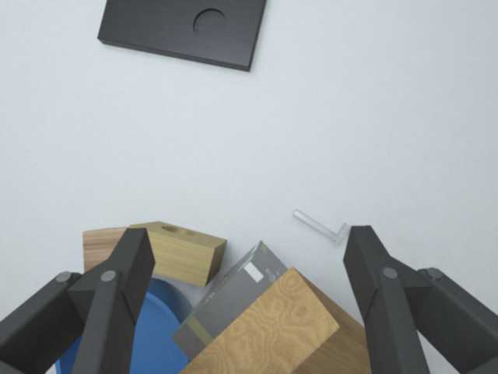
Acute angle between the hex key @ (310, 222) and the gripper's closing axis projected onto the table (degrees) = 33
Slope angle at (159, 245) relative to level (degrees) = 0
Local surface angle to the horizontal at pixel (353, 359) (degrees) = 44
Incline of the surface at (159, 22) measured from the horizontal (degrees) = 0
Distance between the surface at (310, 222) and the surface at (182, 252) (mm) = 104
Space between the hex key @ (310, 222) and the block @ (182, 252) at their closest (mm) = 58
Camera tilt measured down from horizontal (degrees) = 84
